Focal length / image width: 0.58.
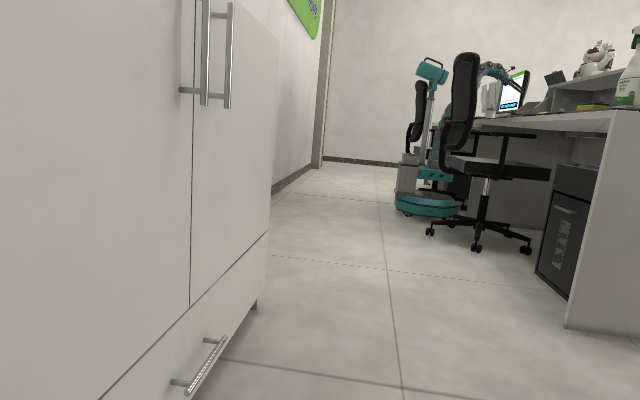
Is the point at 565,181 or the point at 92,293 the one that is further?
the point at 565,181

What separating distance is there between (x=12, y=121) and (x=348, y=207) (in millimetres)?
2712

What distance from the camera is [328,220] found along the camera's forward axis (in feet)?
8.23

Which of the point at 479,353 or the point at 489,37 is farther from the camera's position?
the point at 489,37

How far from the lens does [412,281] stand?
5.282ft

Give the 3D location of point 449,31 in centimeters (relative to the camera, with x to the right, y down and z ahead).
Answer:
(205.1, -266.9, 594.9)

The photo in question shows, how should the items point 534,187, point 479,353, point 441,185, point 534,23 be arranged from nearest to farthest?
point 479,353 → point 534,187 → point 441,185 → point 534,23

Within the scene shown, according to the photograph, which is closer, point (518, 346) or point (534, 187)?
point (518, 346)

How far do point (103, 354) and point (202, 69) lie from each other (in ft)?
1.29

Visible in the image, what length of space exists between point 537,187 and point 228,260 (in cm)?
257.6

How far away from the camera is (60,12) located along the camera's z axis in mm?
333

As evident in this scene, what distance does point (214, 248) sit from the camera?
761 mm

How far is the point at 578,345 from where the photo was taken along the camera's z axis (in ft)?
3.97

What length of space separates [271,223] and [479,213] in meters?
1.27

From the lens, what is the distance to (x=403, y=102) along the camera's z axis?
20.455 ft

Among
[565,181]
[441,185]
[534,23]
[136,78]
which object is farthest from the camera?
[534,23]

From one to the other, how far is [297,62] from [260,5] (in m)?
1.30

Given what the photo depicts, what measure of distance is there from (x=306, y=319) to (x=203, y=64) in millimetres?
907

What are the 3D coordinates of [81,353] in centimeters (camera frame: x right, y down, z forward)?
(-25.9, 16.7, 40.8)

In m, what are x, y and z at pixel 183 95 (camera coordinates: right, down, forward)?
(-0.206, -0.158, 0.567)

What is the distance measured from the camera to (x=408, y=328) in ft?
4.01

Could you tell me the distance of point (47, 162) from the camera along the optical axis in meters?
0.34

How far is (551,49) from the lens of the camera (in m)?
5.82
